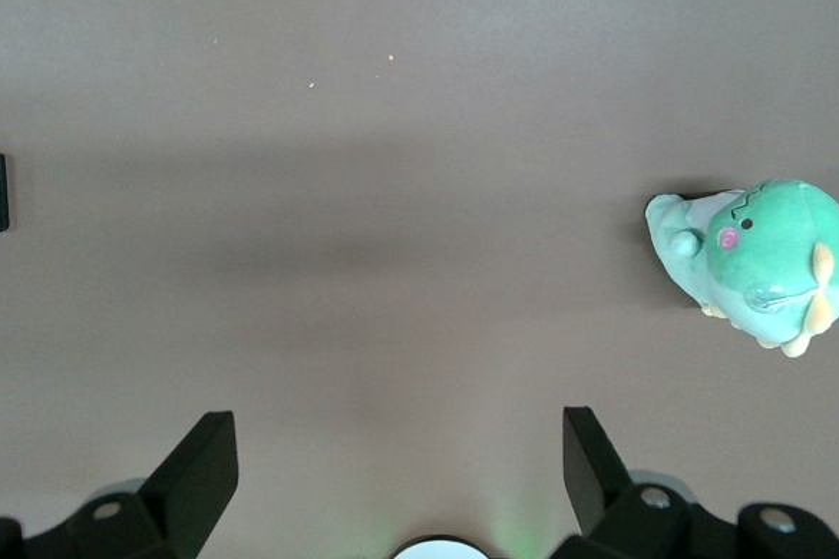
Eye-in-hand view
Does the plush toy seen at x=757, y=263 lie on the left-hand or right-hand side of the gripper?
Right

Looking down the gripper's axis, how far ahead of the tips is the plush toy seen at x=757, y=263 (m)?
0.236 m

